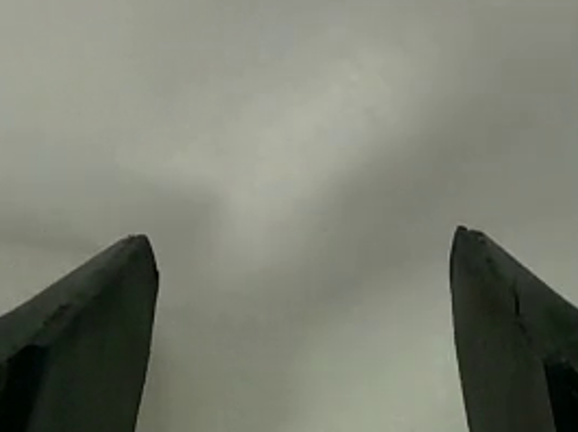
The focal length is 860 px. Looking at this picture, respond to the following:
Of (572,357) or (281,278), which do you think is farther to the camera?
(281,278)

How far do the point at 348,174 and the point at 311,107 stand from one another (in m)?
0.030

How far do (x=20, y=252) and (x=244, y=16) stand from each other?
0.516ft

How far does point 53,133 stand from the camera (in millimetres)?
379

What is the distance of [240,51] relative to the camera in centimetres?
33.3

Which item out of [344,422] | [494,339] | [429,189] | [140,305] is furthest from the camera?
[344,422]

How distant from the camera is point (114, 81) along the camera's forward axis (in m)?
0.359

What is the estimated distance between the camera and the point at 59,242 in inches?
15.72

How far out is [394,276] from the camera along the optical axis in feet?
1.135

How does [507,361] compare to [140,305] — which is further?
[140,305]

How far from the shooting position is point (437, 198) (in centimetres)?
32.7

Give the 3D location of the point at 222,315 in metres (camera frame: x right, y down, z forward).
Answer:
(-0.029, 0.043, 0.384)

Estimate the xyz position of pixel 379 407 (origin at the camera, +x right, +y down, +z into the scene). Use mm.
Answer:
(39, 80, 372)

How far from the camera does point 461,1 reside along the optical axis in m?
0.295

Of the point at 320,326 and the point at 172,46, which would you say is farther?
the point at 320,326

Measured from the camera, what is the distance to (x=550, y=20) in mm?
287

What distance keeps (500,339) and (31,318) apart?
56 mm

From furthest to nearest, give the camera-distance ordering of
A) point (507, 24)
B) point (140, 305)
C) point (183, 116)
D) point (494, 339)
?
point (183, 116), point (507, 24), point (140, 305), point (494, 339)

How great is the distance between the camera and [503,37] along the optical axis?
29.5 cm

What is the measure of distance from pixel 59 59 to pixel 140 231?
3.21 inches

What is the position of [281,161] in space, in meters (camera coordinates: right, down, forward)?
(-0.003, -0.022, 0.345)

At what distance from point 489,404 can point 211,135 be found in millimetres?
251
